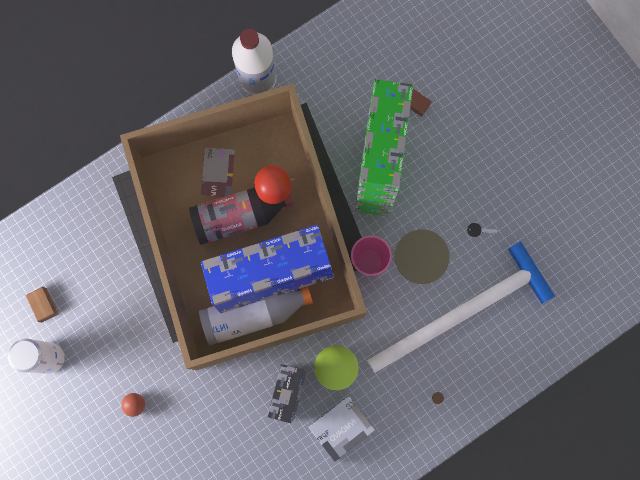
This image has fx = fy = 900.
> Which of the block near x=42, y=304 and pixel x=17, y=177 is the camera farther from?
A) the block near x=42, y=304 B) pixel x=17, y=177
B
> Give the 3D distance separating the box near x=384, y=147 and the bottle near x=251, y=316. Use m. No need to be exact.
0.4 m
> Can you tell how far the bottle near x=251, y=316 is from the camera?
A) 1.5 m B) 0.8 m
A
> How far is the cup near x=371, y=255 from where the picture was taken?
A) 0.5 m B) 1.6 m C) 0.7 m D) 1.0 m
B
